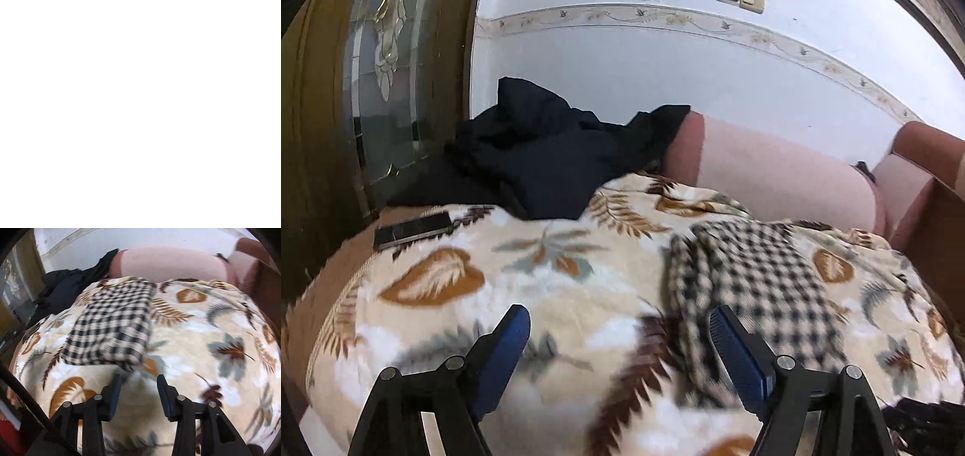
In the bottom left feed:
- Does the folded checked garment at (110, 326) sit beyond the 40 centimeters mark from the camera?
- No.
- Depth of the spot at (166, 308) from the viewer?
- 31.9 centimeters.
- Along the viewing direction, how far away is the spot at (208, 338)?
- 23.4 centimeters.
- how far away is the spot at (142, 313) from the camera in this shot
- 21.9 centimeters.
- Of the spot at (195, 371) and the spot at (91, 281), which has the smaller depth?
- The spot at (195, 371).
